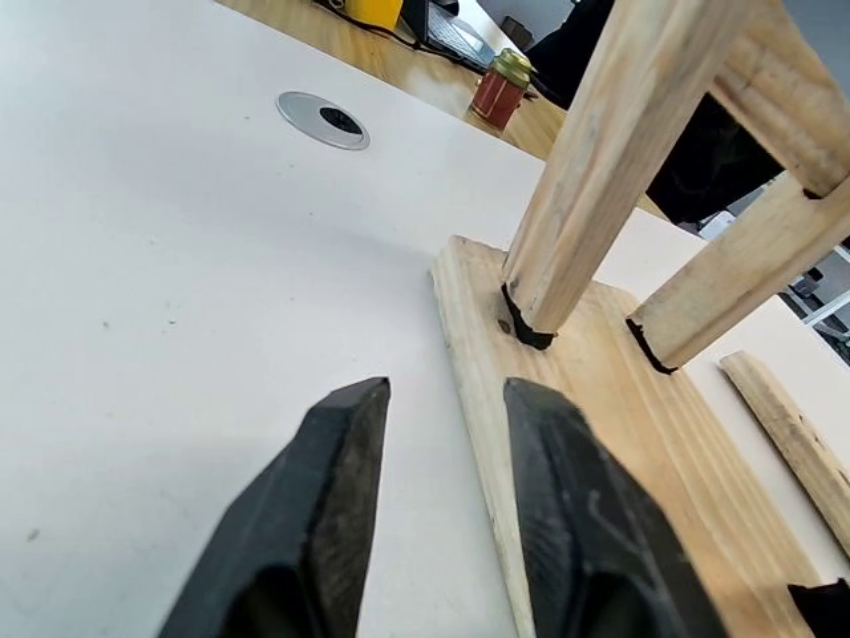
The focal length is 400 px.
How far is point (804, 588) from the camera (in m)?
0.157
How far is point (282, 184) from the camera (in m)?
0.197
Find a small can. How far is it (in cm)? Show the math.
Pixel: (497, 99)
Endpoints: (483, 76), (521, 98)
Size in the image = sqrt((521 - 483)**2 + (98 - 76)**2) = 44 px
Physical size ~ 5.1 cm
Depth = focal length * physical size / size in the image = 400 * 5.1 / 44 = 46.4 cm
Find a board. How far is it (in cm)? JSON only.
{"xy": [654, 419], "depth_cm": 17.7}
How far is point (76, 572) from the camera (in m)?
0.086
